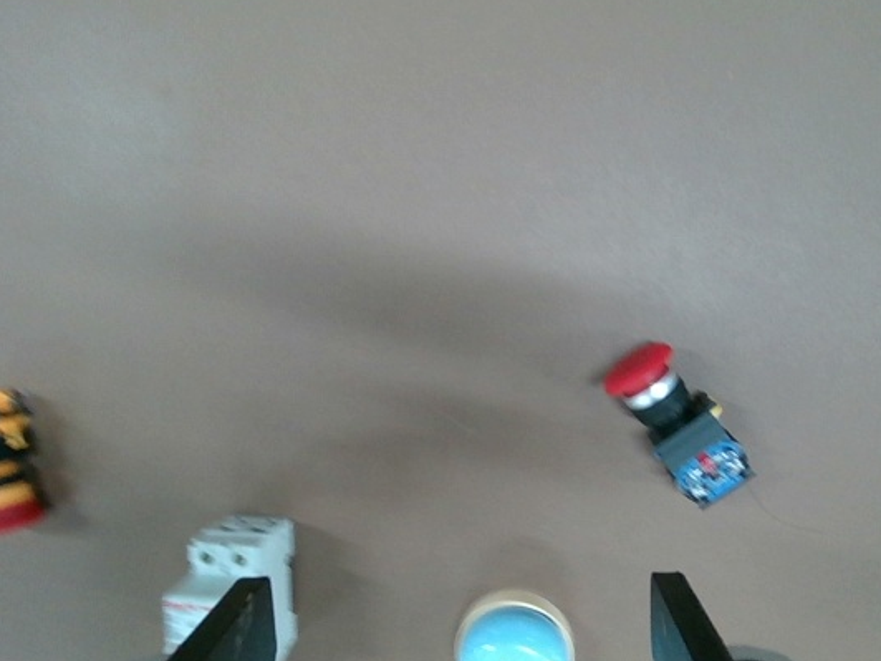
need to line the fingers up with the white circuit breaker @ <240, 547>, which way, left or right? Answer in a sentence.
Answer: In this image, the white circuit breaker @ <240, 547> sits on the gripper's left.
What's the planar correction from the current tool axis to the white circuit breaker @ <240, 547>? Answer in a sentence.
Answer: The in-plane displacement from the gripper axis to the white circuit breaker @ <240, 547> amounts to 4.7 inches left and 2.2 inches down.
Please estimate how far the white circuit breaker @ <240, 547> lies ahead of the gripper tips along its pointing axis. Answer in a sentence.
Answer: To be level with the white circuit breaker @ <240, 547>, the gripper must still advance 5.9 inches.
